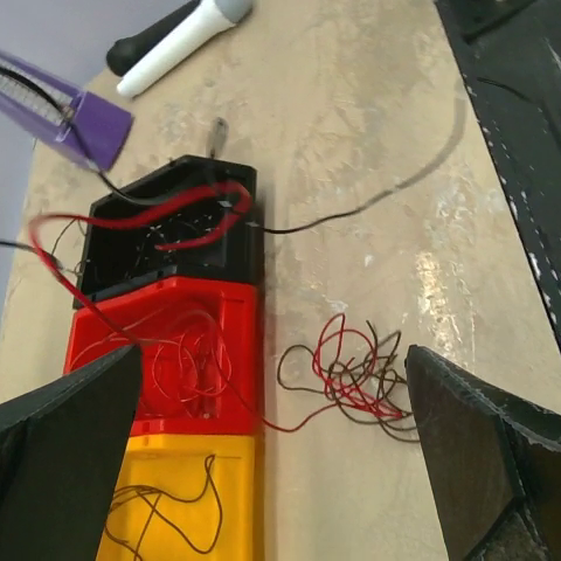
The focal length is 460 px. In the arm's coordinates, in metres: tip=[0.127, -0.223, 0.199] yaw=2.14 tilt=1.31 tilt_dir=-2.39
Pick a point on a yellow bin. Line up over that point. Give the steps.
Yellow bin: at (249, 504)
Spot straight below the gripper: (448, 420)
Error right in the image ~ -0.142 m
Error up in the image ~ -0.050 m
Image right, in the arm's axes = (cos(yaw), sin(yaw)) = (cos(2.14), sin(2.14)) = (-0.539, 0.842)
Image up, in the arm's axes = (-sin(yaw), cos(yaw)) = (-0.842, -0.539)
Move = error right * image right + error up * image up = -0.142 * (-0.539, 0.842) + (-0.050) * (-0.842, -0.539) = (0.119, -0.093) m
Goal = tip + move = (0.127, -0.223) + (0.119, -0.093) = (0.246, -0.316) m
Length of the move = sqrt(0.119**2 + (-0.093)**2) = 0.151 m
Already lined up (within 0.02 m)? 0.151 >= 0.02, so no
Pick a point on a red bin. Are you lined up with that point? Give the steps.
Red bin: at (244, 352)
Spot straight below the gripper: (448, 420)
Error right in the image ~ -0.143 m
Error up in the image ~ 0.059 m
Image right, in the arm's axes = (cos(yaw), sin(yaw)) = (cos(2.14), sin(2.14)) = (-0.539, 0.842)
Image up, in the arm's axes = (-sin(yaw), cos(yaw)) = (-0.842, -0.539)
Move = error right * image right + error up * image up = -0.143 * (-0.539, 0.842) + 0.059 * (-0.842, -0.539) = (0.027, -0.152) m
Goal = tip + move = (0.127, -0.223) + (0.027, -0.152) = (0.154, -0.375) m
Length of the move = sqrt(0.027**2 + (-0.152)**2) = 0.154 m
Lined up (within 0.02 m)? 0.154 >= 0.02, so no
